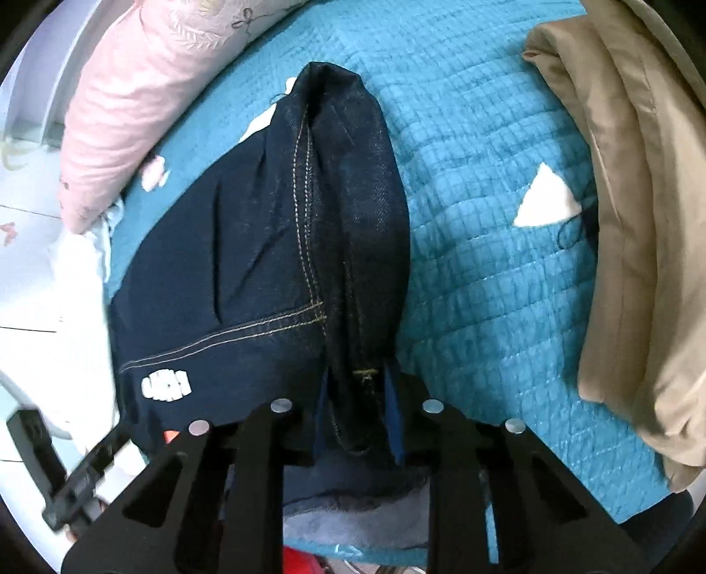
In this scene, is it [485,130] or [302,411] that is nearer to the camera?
[302,411]

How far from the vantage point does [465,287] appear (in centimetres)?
12.5

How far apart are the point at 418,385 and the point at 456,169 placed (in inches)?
4.38

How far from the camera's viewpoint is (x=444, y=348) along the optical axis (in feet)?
0.42

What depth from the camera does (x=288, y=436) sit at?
0.234ft

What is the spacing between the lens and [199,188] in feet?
0.63

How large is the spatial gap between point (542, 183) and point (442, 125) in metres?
0.07

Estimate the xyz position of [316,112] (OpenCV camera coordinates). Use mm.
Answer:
(-20, -113, 144)

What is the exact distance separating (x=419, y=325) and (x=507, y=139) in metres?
0.12

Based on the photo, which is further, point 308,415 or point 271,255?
point 271,255

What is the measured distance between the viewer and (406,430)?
7.2 cm

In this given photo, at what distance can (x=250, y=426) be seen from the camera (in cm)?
7.1

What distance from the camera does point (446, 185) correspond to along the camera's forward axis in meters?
0.13

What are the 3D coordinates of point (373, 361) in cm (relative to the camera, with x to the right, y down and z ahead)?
(1.2, 3.2, 12.3)

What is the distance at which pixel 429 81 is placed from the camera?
0.13 m

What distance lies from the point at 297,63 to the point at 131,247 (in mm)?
375

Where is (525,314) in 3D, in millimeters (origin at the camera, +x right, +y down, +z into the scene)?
(86, 11, 111)

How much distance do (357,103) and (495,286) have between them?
130 millimetres

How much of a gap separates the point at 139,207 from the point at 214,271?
1.082 feet

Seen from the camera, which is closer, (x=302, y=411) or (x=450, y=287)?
(x=302, y=411)

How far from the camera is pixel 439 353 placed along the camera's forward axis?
0.13 m
